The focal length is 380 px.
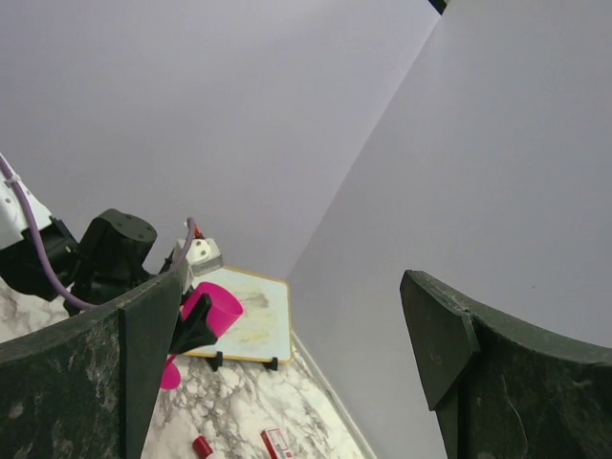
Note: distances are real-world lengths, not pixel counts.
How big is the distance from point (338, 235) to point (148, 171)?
0.518 meters

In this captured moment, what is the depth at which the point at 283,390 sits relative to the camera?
85.2 cm

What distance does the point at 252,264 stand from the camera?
108.5cm

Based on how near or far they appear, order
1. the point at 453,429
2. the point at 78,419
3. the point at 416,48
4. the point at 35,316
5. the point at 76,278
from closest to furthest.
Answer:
the point at 78,419, the point at 453,429, the point at 76,278, the point at 35,316, the point at 416,48

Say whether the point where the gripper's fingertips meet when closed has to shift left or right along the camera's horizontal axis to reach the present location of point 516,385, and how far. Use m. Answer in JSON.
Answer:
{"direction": "right", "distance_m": 0.046}

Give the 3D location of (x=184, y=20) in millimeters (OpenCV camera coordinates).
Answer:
(-229, -390, 691)

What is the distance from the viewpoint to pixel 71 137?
0.699 meters

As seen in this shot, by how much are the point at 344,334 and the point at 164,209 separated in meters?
0.539

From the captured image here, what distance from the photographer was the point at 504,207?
2.431ft

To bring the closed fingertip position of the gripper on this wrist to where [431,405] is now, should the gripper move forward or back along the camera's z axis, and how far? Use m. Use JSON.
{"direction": "back", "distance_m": 0.031}

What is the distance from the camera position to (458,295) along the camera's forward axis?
112 millimetres

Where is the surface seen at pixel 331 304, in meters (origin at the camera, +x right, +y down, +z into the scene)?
(0.064, 0.199, 1.027)

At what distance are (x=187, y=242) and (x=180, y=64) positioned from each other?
425 millimetres

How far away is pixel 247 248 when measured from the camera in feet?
3.427

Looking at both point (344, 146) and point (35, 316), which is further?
point (344, 146)

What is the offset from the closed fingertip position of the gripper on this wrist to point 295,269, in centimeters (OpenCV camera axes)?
(-3.0, 9.9, 101.7)

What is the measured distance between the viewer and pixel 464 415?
94 millimetres

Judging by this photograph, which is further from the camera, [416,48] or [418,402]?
[416,48]

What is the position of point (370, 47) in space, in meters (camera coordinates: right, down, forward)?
(0.152, -0.445, 0.905)

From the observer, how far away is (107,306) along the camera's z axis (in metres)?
0.104

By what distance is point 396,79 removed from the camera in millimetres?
994

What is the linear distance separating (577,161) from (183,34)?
2.481ft

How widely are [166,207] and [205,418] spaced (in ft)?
1.499

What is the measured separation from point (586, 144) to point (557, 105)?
0.329ft

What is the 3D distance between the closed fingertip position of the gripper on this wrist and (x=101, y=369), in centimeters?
7.5

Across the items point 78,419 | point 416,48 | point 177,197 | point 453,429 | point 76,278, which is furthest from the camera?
point 416,48

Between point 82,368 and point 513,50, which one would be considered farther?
point 513,50
